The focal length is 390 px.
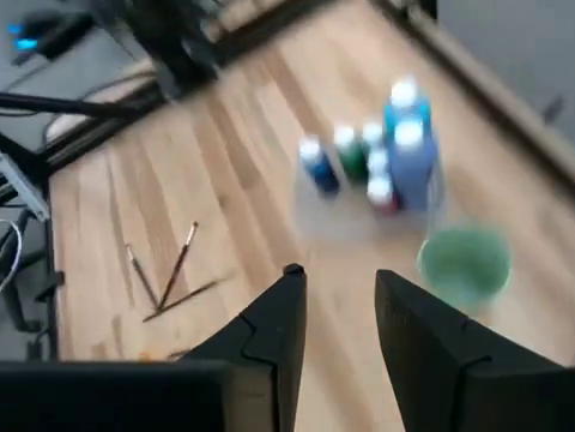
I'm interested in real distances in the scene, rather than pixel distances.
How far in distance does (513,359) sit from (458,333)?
0.01m

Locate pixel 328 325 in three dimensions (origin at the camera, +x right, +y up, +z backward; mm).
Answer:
(52, -136, -483)

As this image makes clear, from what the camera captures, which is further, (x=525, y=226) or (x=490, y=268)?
(x=525, y=226)

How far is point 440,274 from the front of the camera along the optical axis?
1.232 ft

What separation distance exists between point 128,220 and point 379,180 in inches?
17.81

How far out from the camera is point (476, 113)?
536mm

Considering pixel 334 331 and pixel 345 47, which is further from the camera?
pixel 345 47

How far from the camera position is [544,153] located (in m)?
0.47

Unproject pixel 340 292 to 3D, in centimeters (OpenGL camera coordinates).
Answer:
(6.9, -9.7, -49.7)

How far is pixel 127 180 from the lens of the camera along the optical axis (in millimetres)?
728

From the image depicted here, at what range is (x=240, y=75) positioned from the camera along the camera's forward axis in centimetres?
74.6

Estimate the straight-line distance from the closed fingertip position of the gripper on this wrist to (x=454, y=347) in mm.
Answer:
47

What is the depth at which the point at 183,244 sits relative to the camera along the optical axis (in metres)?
0.62

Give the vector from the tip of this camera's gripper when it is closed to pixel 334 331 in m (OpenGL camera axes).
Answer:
(0.043, -0.123, -0.369)

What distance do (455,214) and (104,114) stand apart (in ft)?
2.14

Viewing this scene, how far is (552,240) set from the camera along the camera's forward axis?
0.43m

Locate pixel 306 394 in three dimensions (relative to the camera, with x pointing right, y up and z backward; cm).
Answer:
(2.2, -21.0, -45.8)

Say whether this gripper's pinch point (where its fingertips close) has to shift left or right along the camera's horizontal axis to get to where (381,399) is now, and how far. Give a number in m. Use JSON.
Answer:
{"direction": "right", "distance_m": 0.089}

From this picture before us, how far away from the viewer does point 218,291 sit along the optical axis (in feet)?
1.84

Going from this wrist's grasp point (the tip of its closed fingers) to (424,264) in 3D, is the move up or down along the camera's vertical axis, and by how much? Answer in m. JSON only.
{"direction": "down", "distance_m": 0.029}

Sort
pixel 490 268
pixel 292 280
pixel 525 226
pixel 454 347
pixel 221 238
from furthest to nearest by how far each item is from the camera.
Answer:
pixel 221 238 > pixel 525 226 > pixel 490 268 > pixel 292 280 > pixel 454 347

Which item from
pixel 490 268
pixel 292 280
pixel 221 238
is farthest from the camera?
pixel 221 238

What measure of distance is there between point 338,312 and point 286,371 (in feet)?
1.42

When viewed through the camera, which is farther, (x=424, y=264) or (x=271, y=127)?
(x=271, y=127)

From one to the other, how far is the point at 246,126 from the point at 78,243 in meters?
0.36

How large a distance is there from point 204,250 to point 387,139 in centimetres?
32.3

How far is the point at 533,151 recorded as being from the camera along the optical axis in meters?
0.48
